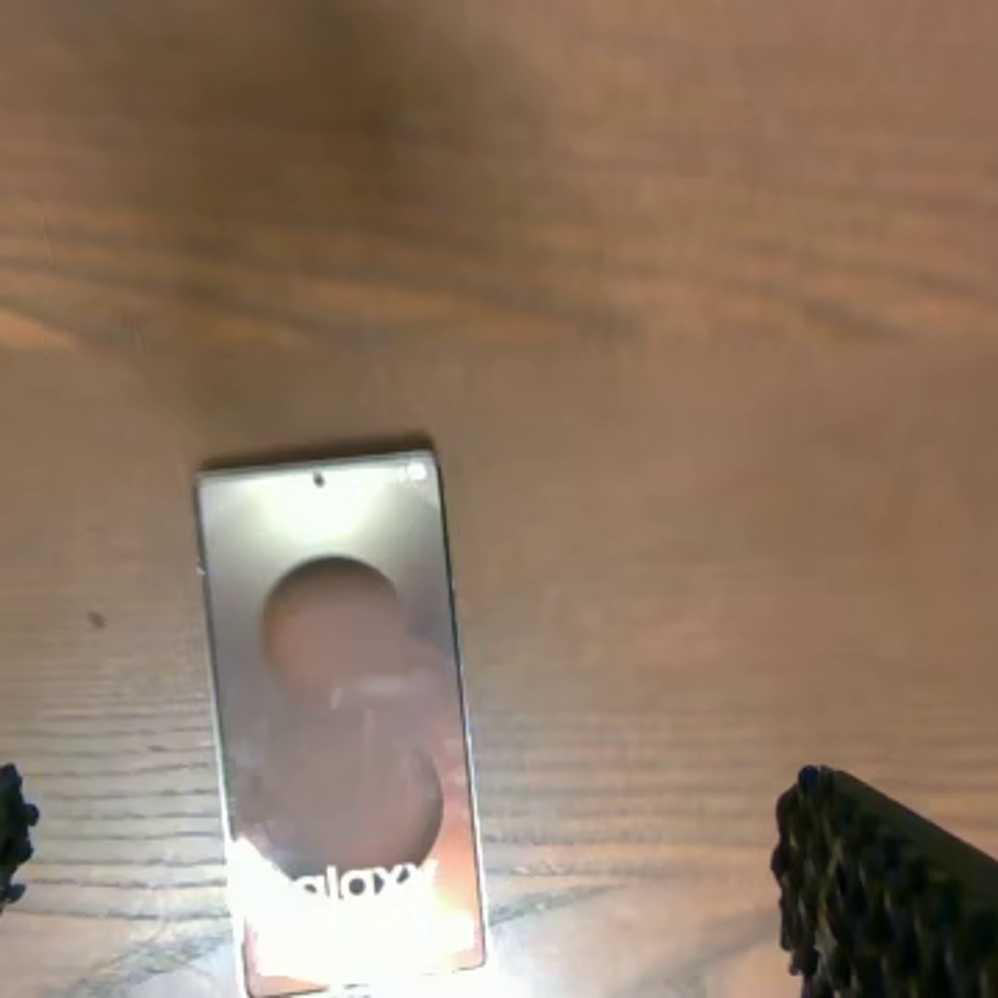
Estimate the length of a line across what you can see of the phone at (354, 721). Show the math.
Real span ~ 7.7 cm
Edges: (216, 735), (464, 711)
Span in the image = sqrt((464 - 216)**2 + (735 - 711)**2) = 249 px
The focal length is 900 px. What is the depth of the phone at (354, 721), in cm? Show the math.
Depth = focal length * real span / span in the image = 900 * 7.7 / 249 = 27.8 cm
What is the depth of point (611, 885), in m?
0.295
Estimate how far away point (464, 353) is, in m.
0.294
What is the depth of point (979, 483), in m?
0.314
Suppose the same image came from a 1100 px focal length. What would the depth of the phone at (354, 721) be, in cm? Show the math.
Depth = focal length * real span / span in the image = 1100 * 7.7 / 249 = 34.0 cm
